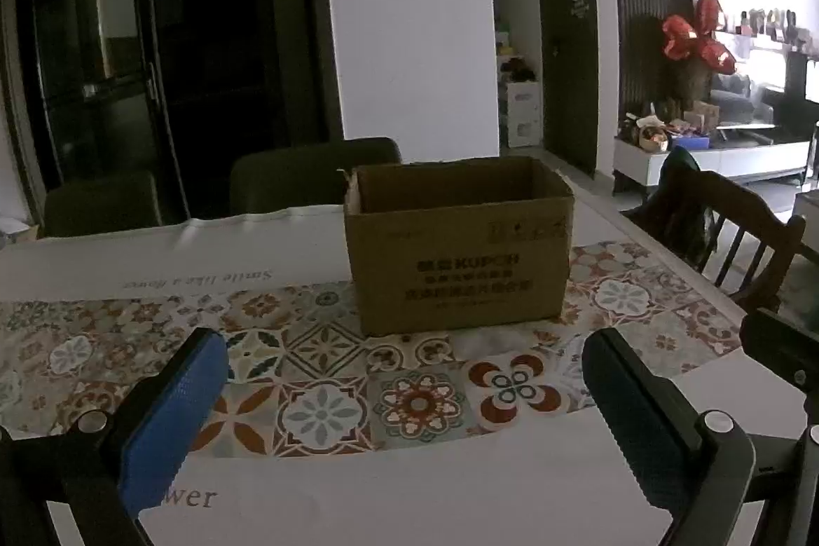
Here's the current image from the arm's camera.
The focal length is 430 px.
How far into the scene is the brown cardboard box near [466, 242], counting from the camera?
16.4 inches

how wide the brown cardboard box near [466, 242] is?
8.8 inches

